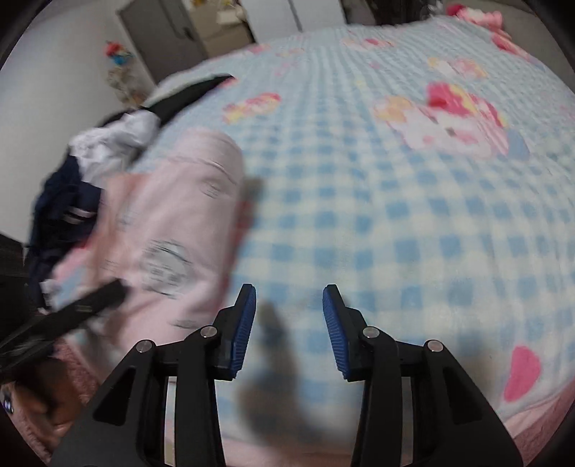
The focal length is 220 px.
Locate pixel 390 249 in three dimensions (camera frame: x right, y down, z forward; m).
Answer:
(0.073, 0.012, 0.142)

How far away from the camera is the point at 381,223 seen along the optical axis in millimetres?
161

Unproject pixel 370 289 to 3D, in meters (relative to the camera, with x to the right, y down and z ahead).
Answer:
(0.053, 0.035, 0.128)

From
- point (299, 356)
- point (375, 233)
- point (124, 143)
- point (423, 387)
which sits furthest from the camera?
point (124, 143)

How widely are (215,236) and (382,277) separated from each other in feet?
0.37

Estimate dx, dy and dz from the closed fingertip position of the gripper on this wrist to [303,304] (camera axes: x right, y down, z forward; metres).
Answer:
(0.010, 0.008, 0.004)

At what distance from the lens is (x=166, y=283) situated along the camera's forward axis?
126mm

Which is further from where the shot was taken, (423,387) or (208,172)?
(208,172)

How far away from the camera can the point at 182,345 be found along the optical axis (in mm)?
67

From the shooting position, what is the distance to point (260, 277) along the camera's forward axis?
5.91 inches

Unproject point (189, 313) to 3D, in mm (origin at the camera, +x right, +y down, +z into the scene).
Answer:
(-60, 50, 121)

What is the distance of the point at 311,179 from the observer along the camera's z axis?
0.681ft

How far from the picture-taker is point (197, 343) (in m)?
0.07

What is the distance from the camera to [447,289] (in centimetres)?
10.8

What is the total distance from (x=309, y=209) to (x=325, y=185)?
0.112ft

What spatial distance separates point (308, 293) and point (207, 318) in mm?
67

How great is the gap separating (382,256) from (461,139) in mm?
265

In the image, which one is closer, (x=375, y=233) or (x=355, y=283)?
(x=355, y=283)

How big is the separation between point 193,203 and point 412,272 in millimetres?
152

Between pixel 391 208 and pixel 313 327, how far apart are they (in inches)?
4.53

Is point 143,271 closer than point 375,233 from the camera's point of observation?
Yes

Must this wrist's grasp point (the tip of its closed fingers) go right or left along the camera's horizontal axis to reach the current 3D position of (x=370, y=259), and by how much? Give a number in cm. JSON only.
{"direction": "right", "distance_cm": 5.6}

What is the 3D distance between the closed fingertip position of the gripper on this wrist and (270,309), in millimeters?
17

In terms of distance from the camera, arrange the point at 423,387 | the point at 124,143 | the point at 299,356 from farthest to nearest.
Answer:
the point at 124,143 → the point at 299,356 → the point at 423,387

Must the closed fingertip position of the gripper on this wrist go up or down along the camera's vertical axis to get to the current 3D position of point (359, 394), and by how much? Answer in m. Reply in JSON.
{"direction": "down", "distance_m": 0.051}

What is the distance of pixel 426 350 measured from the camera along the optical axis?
5.8 cm

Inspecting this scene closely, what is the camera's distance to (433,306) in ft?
0.34
